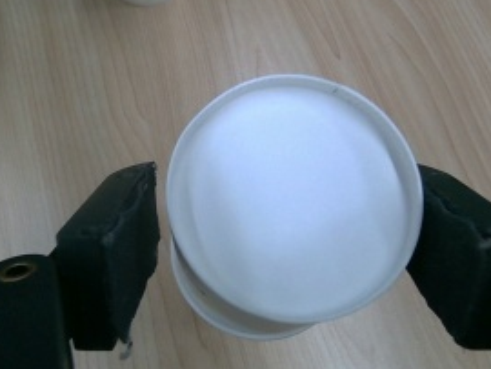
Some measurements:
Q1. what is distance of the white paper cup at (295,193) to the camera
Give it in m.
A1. 0.086

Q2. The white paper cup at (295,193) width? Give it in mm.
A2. 53

